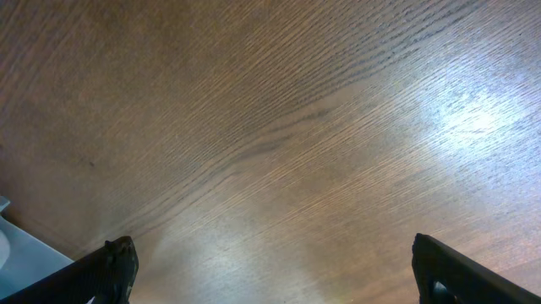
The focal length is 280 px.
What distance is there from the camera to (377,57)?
0.199m

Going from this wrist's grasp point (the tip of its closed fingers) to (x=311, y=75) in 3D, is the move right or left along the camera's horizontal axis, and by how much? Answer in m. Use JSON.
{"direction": "right", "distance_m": 0.033}

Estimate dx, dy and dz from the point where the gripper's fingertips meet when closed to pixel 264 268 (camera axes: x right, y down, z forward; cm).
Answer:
(-0.4, 10.5, 23.2)

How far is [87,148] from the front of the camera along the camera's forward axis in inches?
10.03

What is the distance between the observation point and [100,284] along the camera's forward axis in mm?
80

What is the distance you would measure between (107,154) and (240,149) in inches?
5.02

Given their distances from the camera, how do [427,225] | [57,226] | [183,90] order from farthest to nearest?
[57,226] → [427,225] → [183,90]

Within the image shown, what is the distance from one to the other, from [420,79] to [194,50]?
17.1 cm

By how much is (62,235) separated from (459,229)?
441 mm

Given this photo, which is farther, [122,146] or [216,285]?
[216,285]

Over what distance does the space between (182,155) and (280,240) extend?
0.141 metres

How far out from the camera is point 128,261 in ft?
0.305

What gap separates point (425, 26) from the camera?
18.6cm

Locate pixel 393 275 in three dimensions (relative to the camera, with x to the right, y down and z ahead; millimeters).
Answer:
(148, 148, 322)

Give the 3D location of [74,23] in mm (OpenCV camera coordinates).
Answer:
(-142, -94, 199)

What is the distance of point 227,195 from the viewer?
273 millimetres

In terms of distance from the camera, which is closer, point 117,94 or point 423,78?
point 423,78

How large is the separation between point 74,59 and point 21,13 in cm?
4.2

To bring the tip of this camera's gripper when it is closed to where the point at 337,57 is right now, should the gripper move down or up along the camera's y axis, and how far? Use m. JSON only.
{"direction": "up", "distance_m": 0.103}

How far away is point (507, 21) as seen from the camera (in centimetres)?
18.2

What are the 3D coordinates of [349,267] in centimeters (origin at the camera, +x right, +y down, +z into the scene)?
(9.5, 13.6, 31.8)

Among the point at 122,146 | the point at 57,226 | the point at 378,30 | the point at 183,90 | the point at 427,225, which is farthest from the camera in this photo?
the point at 57,226

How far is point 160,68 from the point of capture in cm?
21.3

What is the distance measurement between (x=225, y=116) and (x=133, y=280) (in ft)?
0.501

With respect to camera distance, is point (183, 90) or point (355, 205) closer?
point (183, 90)

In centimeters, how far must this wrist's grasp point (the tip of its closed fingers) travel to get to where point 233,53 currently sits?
15.5

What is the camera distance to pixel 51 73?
0.721 feet
